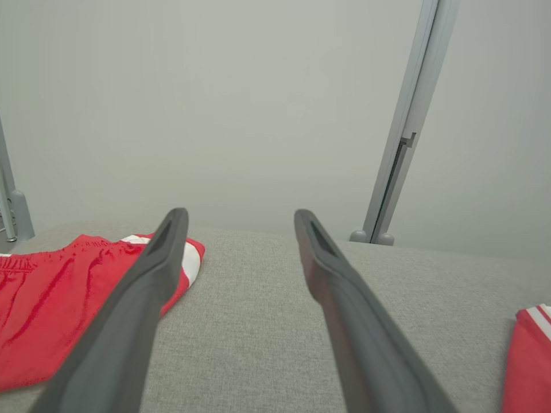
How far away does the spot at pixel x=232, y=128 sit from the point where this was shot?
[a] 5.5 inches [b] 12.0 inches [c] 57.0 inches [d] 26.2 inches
d
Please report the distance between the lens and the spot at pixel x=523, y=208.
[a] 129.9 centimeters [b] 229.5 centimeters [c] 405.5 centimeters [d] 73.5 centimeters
d
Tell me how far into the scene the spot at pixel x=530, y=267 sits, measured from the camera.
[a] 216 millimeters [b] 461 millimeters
b
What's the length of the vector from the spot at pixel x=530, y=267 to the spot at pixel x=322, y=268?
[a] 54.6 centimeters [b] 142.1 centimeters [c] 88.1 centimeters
a
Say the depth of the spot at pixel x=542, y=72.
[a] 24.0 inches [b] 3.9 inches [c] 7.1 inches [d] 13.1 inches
a
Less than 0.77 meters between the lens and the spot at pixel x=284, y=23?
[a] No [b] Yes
b
